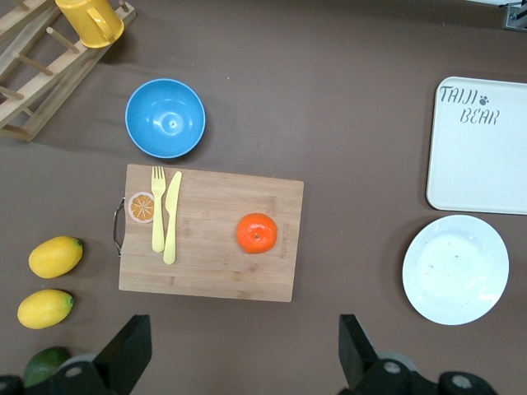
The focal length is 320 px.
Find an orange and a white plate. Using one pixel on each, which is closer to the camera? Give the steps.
Orange: at (257, 234), depth: about 54.8 cm
White plate: at (455, 270), depth: about 65.9 cm
Comparison: 54.8 < 65.9
Closer: orange
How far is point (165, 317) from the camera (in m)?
0.613
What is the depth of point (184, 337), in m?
0.618
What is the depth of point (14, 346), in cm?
59.2
